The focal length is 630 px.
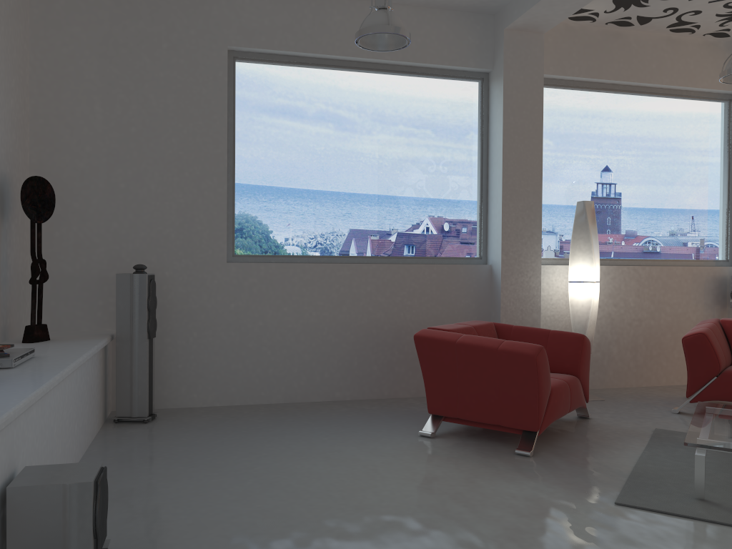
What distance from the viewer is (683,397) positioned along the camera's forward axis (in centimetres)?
582

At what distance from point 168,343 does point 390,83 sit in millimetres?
2992

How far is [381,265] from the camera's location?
221 inches

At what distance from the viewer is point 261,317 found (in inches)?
212

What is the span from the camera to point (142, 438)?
4.31 metres

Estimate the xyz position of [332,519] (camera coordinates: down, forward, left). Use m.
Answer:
(1.15, 2.97, 0.16)

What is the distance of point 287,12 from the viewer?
5384mm

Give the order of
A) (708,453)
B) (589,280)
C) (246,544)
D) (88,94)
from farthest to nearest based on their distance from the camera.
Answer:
(589,280) > (88,94) > (708,453) > (246,544)

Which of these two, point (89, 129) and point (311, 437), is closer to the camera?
point (311, 437)

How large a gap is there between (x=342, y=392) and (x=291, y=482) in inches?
83.1

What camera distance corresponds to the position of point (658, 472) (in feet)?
12.0

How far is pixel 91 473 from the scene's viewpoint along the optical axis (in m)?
2.47

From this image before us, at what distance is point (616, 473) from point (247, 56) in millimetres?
4259

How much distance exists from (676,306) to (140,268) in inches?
201

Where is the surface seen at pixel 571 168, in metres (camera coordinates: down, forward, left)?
(-1.04, 6.21, -2.01)

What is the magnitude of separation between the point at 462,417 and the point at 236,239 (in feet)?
8.02

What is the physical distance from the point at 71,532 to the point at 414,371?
3698 millimetres

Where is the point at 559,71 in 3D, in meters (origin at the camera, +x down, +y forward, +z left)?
(-1.93, 6.01, -1.83)

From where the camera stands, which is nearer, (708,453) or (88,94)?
(708,453)

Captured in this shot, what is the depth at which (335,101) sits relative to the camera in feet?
18.5

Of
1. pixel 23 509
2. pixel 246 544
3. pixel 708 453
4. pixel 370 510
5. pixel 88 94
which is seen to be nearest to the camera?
pixel 23 509

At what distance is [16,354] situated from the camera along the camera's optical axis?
132 inches

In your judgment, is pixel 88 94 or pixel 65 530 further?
pixel 88 94
